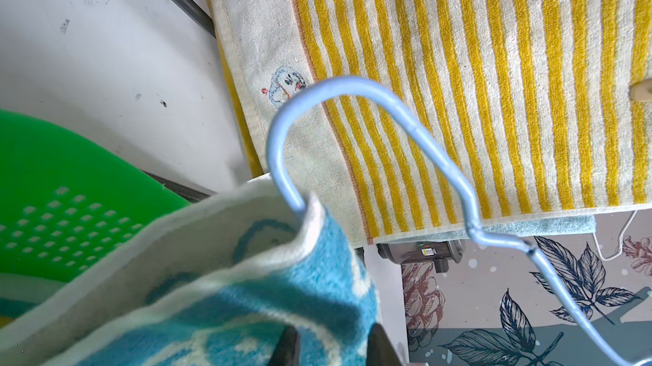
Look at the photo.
From the fingertips, the distance to the striped towel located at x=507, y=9 comes to 21.9 cm.
The gripper-frame move from the fingertips to the green basket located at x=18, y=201 is 13.9 cm to the left, 1.3 cm up and 5.1 cm forward.
